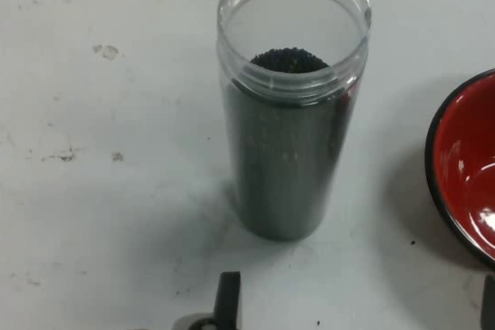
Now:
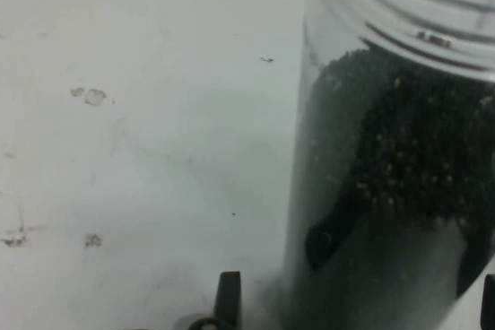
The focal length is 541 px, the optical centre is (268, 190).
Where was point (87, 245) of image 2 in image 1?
[114, 160]
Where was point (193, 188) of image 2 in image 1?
[181, 121]
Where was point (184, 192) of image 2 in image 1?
[175, 124]
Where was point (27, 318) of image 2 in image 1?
[81, 206]
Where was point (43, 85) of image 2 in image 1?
[72, 43]
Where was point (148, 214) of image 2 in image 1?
[151, 139]
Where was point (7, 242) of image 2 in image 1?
[62, 158]
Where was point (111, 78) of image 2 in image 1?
[120, 37]
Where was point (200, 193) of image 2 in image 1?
[185, 124]
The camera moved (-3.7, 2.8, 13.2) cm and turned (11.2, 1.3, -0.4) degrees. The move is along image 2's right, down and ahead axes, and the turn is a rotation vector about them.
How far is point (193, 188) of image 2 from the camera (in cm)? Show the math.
Same point in image 1: (181, 121)
Lens distortion: small
Without the rotation = (181, 121) rotated by (-11.2, -1.3, 0.4) degrees = (169, 226)
Shift in y = 226 - 188 = 38 px
Pixels from centre = 226 - 190 = 36 px
Depth = (focal length * move down - pixels from centre * move ahead) / shift = (541 * 2.8 - 36 * 13.2) / 38 = (1514.8 - 475.2) / 38 = 1039.6 / 38 = 27.4 cm
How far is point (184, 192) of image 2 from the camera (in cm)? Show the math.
Same point in image 1: (175, 124)
Lens distortion: small
Without the rotation = (175, 124) rotated by (-11.2, -1.3, 0.4) degrees = (163, 229)
Shift in y = 229 - 192 = 37 px
Pixels from centre = 229 - 190 = 39 px
Depth = (focal length * move down - pixels from centre * move ahead) / shift = (541 * 2.8 - 39 * 13.2) / 37 = (1514.8 - 514.8) / 37 = 1000 / 37 = 27.0 cm
